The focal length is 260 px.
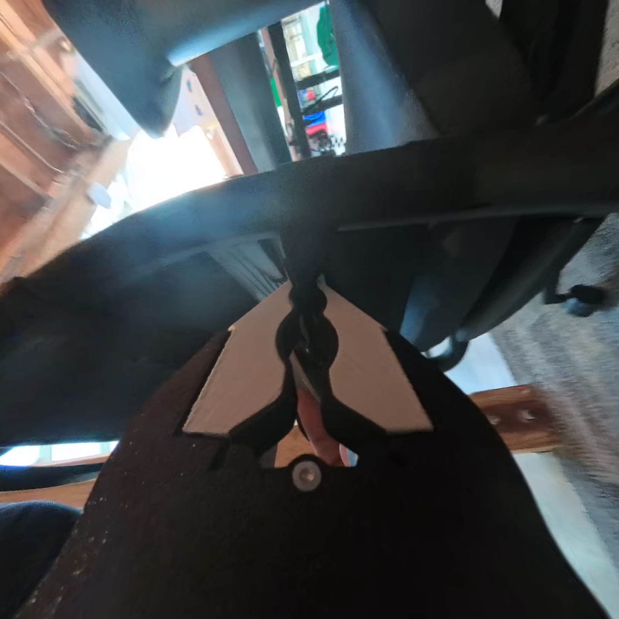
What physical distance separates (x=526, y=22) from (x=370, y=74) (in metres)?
0.098

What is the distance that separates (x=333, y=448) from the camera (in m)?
0.182

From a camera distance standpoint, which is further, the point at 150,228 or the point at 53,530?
the point at 53,530

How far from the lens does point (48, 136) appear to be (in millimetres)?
2953

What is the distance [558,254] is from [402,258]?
12.6cm

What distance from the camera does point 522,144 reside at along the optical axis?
0.108m

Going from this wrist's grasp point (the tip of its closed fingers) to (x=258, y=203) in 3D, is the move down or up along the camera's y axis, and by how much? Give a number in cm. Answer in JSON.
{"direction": "up", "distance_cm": 4.2}

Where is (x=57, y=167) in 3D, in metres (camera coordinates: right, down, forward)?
(-2.878, -1.620, 2.963)

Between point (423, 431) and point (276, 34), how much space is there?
45.28 inches

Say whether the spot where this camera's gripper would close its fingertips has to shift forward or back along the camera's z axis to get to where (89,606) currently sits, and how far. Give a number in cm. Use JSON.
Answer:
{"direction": "back", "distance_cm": 11.6}

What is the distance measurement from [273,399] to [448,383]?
0.051 m

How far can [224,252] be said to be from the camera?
0.199 meters

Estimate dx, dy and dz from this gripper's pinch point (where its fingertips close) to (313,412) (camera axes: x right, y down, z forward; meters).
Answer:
(0.003, 0.082, 0.018)

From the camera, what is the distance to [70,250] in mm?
162

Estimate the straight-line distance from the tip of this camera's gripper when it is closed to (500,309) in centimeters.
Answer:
27.4

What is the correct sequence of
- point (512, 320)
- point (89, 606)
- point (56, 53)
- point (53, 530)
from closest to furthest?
point (89, 606)
point (53, 530)
point (512, 320)
point (56, 53)

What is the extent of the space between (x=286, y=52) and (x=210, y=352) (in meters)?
1.133

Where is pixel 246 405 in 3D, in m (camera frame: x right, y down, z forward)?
(-0.017, 0.026, 0.070)

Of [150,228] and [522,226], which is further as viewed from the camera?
[522,226]

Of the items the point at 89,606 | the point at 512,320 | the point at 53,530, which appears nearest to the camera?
the point at 89,606

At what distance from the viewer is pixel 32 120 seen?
2816 mm

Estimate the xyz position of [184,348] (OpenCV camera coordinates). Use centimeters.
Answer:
(-11.0, 3.4, 23.0)

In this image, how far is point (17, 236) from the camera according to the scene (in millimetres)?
2402

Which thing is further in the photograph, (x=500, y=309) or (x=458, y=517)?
(x=500, y=309)

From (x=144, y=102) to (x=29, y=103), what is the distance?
4.407m

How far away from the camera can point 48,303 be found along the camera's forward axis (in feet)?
0.558

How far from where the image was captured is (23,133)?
2.703m
